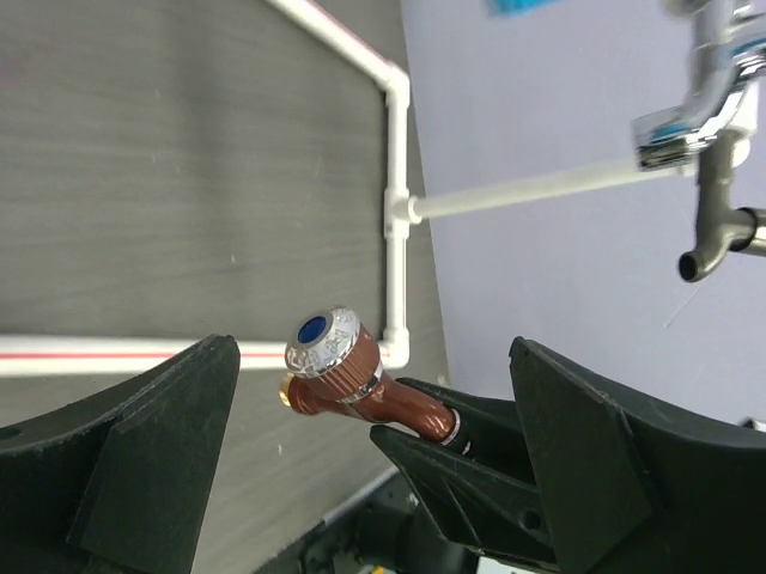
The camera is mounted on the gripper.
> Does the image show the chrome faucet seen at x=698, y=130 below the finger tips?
No.
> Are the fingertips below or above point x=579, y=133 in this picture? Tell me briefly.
In the picture, the fingertips are below point x=579, y=133.
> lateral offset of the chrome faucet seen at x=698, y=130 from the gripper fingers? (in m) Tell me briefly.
Looks like 0.12 m to the right.
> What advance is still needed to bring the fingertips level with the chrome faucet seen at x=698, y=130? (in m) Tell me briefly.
The chrome faucet seen at x=698, y=130: 0.07 m.
